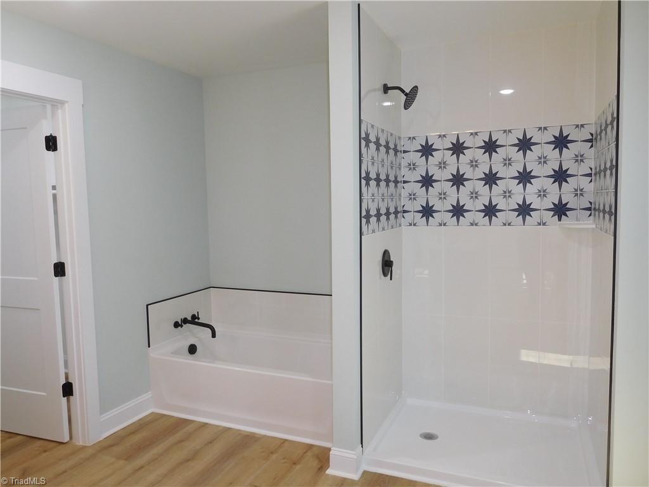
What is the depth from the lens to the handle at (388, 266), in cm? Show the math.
Edge pixels: (387, 249), (387, 277)
Physical size parallel to the image plane: about 17.9 cm
Size in pixels = 277 - 249 = 28 px
Focal length: about 470 px
Depth = focal length * physical size / size in pixels = 470 * 17.9 / 28 = 300.5 cm
